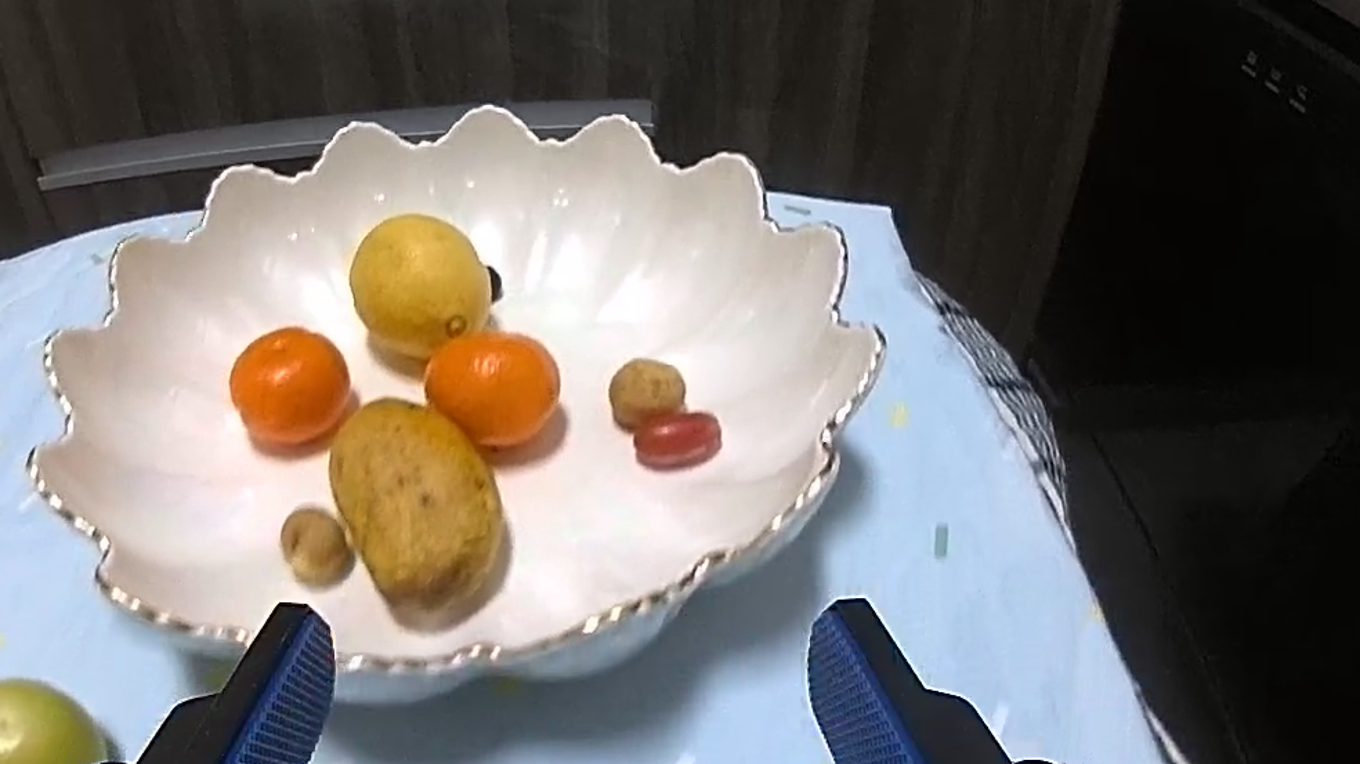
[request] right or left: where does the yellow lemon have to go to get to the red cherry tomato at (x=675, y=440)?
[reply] right
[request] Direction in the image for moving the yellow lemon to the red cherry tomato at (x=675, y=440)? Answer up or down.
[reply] down
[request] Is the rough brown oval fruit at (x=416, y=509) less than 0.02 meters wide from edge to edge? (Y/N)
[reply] N
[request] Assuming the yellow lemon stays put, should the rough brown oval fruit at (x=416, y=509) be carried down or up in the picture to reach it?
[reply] up
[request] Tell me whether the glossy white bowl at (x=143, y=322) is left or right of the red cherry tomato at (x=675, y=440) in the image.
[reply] left
